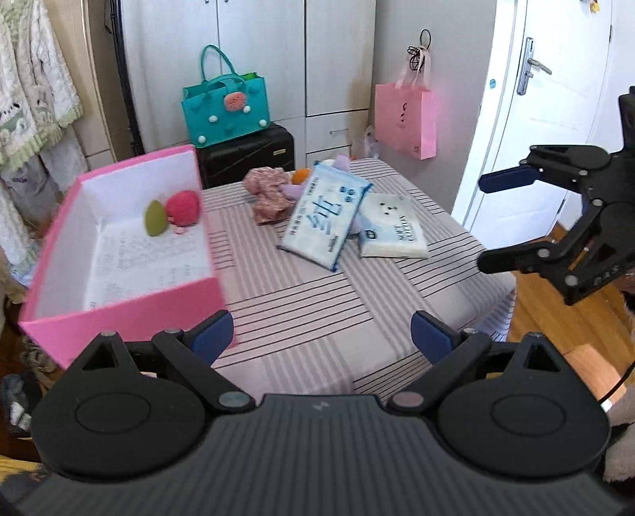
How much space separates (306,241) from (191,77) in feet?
3.059

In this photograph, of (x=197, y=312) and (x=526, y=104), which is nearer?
(x=197, y=312)

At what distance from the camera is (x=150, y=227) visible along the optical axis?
1.287 feet

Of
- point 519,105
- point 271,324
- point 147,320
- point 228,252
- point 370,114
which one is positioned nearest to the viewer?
point 147,320

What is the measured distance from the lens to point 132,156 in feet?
3.816

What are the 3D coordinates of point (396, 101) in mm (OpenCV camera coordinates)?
(304, -566, 1044)

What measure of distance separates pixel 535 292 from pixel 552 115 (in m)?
0.833

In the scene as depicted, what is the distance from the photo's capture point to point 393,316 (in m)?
0.319

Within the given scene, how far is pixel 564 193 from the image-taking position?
122.6 cm

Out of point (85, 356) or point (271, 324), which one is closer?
point (85, 356)

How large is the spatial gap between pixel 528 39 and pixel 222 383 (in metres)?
1.137

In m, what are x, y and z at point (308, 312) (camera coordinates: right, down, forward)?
(-0.012, 0.075, 0.323)

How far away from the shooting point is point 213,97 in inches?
32.87

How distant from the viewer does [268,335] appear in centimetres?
29.9

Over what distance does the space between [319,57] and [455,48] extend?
0.571 metres

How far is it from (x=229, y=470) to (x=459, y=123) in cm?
107.4

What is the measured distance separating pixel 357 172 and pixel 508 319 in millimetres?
386

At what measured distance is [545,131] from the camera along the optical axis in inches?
34.98

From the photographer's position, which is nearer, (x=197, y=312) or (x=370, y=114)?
(x=197, y=312)

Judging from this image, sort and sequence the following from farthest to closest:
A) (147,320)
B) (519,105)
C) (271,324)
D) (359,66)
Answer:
(359,66) → (519,105) → (271,324) → (147,320)

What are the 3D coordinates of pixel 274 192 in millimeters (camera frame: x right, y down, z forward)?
(-64, -73, 409)

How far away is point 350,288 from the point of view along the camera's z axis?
34.9cm

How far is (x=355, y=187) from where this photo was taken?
365 mm
